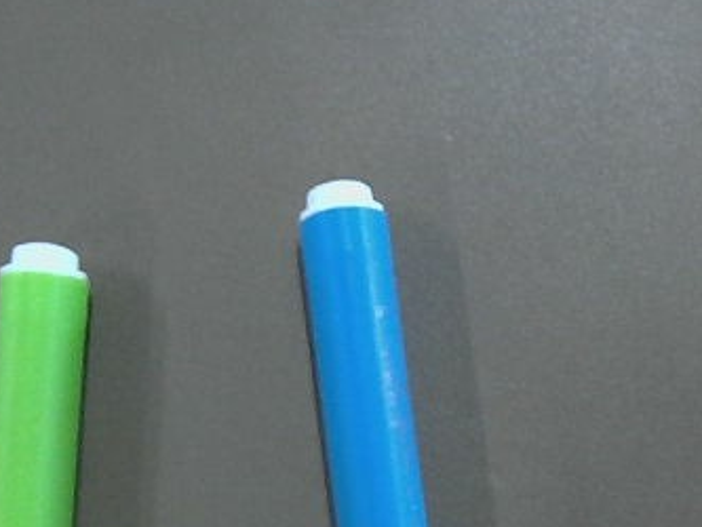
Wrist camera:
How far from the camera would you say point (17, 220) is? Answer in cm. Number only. 19.0
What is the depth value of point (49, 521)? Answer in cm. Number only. 16.8
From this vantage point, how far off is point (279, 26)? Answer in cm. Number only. 19.3
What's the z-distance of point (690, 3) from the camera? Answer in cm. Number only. 18.8
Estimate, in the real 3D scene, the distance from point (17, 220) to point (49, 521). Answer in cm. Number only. 5.9
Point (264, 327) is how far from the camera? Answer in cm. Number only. 18.2
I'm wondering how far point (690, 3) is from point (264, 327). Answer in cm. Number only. 10.1
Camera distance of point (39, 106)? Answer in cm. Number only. 19.4
